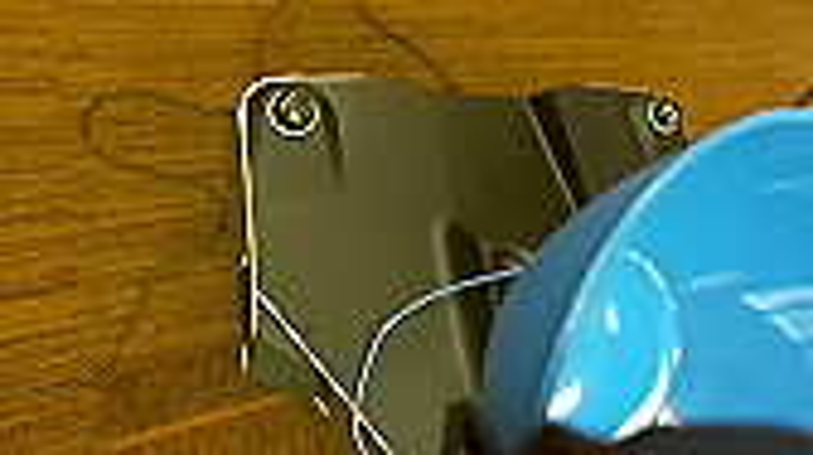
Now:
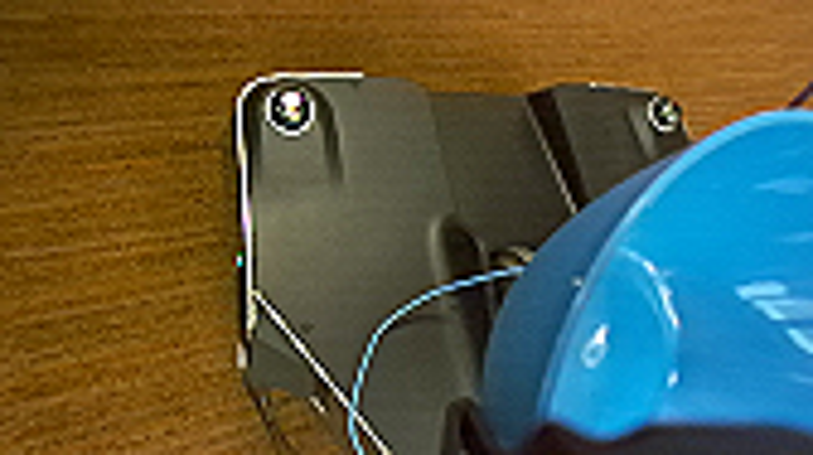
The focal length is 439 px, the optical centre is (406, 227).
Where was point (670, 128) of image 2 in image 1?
[669, 129]
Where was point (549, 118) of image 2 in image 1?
[549, 117]
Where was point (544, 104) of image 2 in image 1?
[544, 103]
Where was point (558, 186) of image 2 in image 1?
[558, 184]
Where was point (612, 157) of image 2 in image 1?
[612, 157]
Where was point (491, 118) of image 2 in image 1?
[492, 118]
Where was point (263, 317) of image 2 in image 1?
[268, 317]
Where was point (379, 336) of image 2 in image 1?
[384, 335]
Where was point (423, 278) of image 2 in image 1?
[427, 278]
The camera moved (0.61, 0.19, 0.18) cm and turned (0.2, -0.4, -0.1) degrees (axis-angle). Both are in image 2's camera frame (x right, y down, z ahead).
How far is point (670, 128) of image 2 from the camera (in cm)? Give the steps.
Same point in image 1: (669, 129)
Lens distortion: small
Corrected for the turn = (669, 129) rotated by (-0.2, 0.4, 0.1) degrees = (673, 131)
Disparity in x = 673 - 670 = 3 px, too small to triangulate
Depth by eye: about 65.6 cm
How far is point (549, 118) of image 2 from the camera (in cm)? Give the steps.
Same point in image 1: (549, 117)
Lens distortion: small
Corrected for the turn = (549, 117) rotated by (-0.2, 0.4, 0.1) degrees = (552, 119)
Disparity in x = 552 - 549 = 3 px, too small to triangulate
Depth by eye: about 62.5 cm
